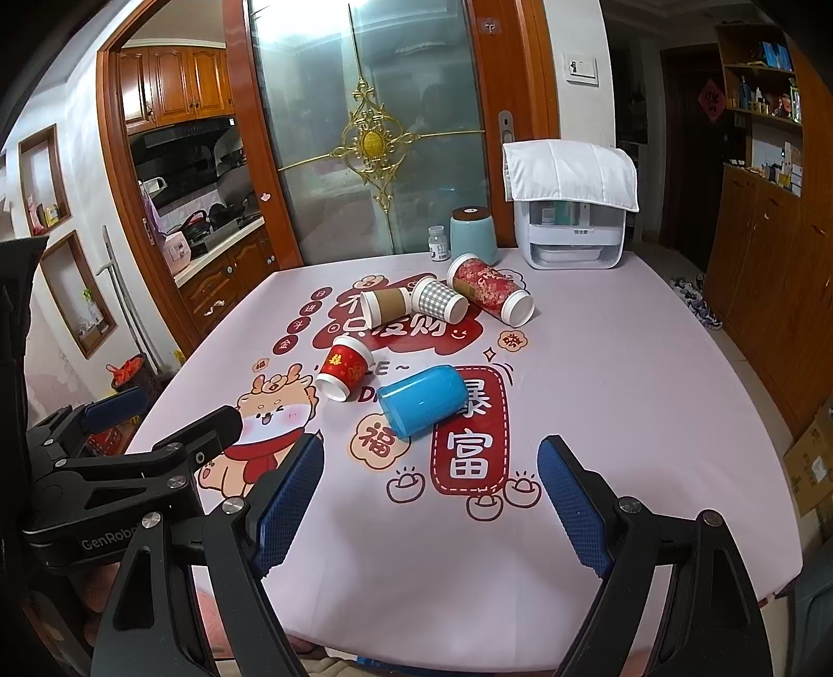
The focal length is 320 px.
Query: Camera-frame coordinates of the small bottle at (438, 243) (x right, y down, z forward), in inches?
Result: (0.7, -11.5, 30.9)
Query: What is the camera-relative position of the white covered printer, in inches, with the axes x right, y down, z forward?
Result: (11.6, -13.5, 21.7)
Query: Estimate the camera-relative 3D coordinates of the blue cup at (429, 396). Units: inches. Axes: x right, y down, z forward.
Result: (-0.1, 1.8, 15.2)
